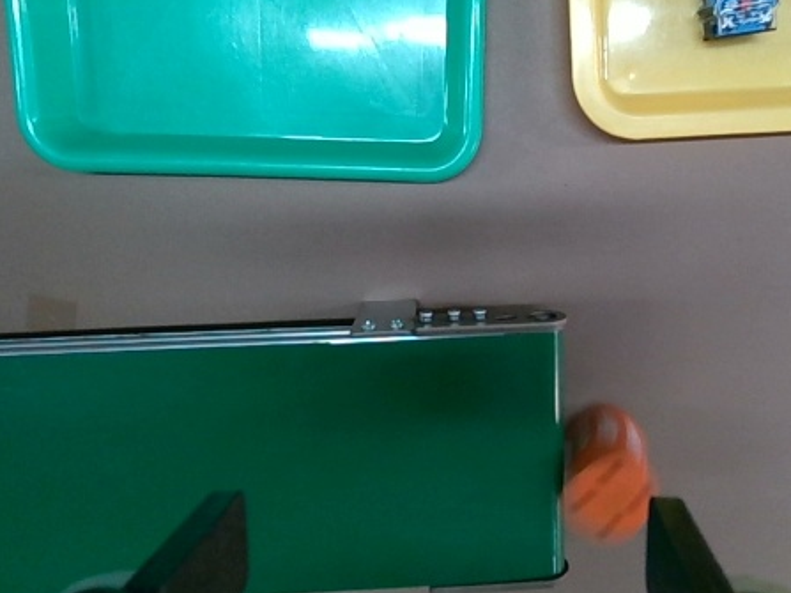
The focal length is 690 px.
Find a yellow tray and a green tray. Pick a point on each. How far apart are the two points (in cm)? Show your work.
Yellow tray: at (648, 80), depth ≈ 40.4 cm
Green tray: at (239, 6), depth ≈ 38.4 cm
Gap across the image ≈ 23.7 cm
Depth gap = 40.4 - 38.4 = 2.0 cm
Straight-line distance = √(gap across the image² + depth gap²) = √(23.7² + 2.0²) = 23.8 cm
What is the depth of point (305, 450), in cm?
36.7
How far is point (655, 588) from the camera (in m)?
0.139
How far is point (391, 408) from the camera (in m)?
0.366
